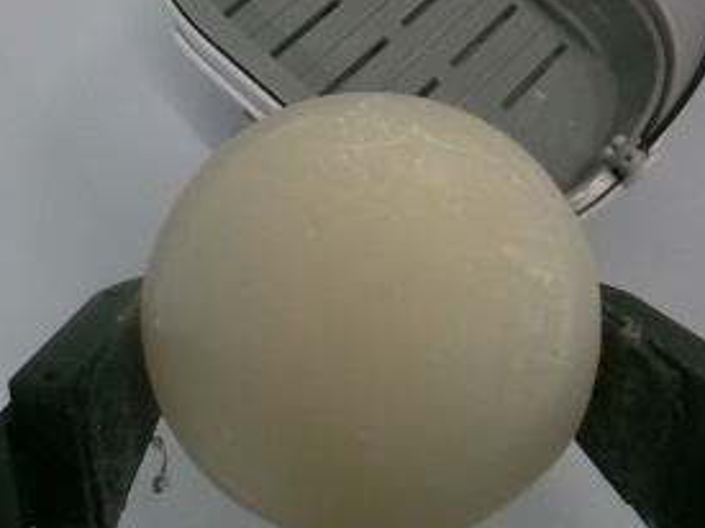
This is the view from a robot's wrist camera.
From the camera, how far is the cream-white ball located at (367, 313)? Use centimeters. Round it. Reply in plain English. From the viewpoint of this photo, the cream-white ball located at (367, 313) is 7 cm away.
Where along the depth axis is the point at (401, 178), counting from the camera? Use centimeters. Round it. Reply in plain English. Measured from the camera, the point at (401, 178) is 7 cm away.
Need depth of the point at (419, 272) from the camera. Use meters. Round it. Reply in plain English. The camera sees the point at (419, 272) at a depth of 0.07 m.
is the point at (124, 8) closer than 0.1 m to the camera no
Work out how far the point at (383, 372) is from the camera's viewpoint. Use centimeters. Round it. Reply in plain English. The point at (383, 372) lies at roughly 7 cm from the camera.
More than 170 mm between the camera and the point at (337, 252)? no
